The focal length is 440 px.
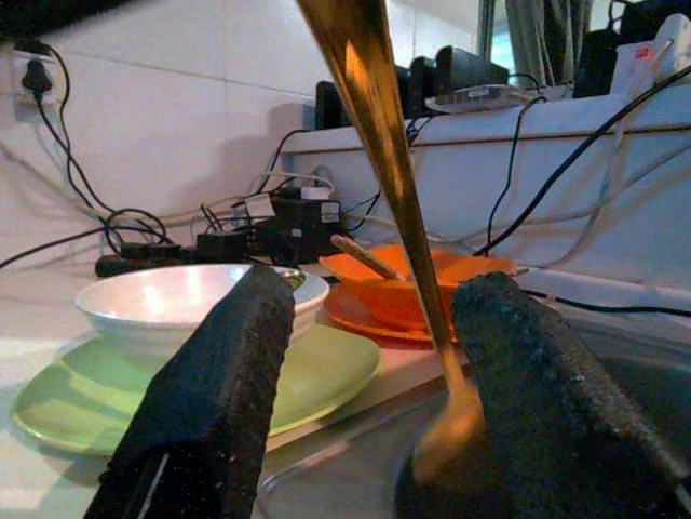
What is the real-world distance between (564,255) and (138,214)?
2.113 feet

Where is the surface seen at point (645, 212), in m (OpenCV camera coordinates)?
(0.291, -0.041, 0.418)

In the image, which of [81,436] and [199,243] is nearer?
[81,436]

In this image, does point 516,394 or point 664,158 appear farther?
point 664,158

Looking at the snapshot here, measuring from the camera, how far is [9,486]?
0.195 m

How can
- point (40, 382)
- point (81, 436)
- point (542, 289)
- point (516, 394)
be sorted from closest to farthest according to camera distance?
point (516, 394) < point (81, 436) < point (40, 382) < point (542, 289)

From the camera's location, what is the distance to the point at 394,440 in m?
0.235

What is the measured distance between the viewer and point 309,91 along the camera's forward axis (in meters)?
0.901

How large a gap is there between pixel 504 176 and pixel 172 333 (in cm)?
43.1

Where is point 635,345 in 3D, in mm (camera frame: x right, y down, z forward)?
(251, 79, 373)

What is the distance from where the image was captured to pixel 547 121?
18.49 inches

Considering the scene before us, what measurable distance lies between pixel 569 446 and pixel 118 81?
2.605 ft

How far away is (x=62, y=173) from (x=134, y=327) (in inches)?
22.53

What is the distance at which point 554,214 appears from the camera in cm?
47.7

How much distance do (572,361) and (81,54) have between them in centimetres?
78.8

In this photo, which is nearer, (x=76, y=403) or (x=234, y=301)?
(x=234, y=301)

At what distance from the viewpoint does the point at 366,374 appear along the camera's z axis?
0.901 feet

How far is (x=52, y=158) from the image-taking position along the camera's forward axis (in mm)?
643

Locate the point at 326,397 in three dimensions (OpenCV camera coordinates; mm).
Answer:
(-11, 84, 253)

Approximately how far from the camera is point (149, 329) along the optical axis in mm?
211

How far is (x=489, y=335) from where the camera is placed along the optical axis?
87 mm

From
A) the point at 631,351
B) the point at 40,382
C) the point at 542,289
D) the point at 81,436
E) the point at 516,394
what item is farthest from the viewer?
the point at 542,289

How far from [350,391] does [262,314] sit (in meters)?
0.189
